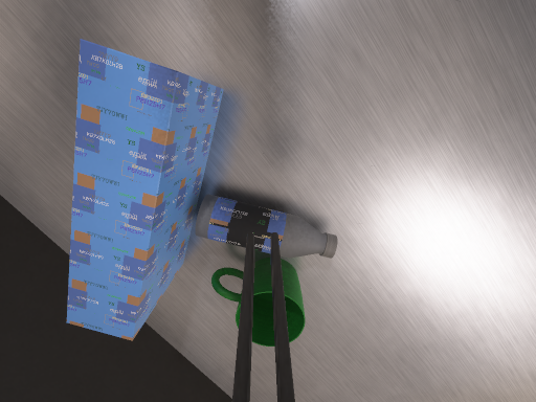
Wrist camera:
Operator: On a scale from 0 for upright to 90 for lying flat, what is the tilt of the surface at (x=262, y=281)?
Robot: Roughly 1°.
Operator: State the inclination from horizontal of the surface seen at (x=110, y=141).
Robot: Roughly 0°.
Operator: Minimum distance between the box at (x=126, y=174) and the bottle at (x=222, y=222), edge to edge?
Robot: Roughly 1.4 cm.
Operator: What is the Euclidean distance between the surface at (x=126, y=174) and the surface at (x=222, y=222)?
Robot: Roughly 12.2 cm.
